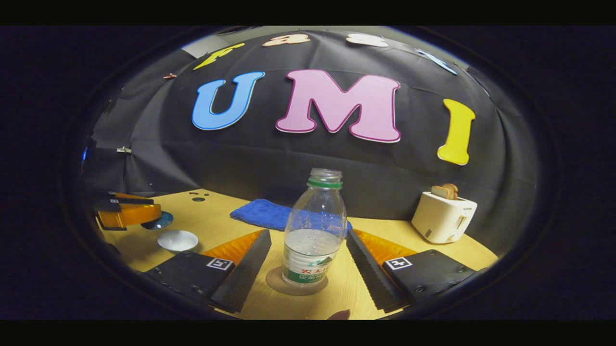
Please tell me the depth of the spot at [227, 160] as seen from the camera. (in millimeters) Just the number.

607

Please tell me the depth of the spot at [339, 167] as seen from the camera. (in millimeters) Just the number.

561

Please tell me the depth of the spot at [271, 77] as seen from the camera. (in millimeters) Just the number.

485

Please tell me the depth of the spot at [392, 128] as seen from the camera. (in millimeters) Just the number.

478

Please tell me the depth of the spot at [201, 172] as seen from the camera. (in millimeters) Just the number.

619

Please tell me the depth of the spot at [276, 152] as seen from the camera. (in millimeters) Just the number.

577

